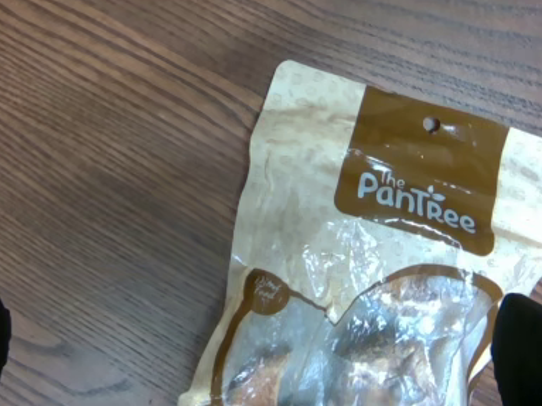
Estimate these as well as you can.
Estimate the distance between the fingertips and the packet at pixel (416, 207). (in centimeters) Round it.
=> 13 cm.
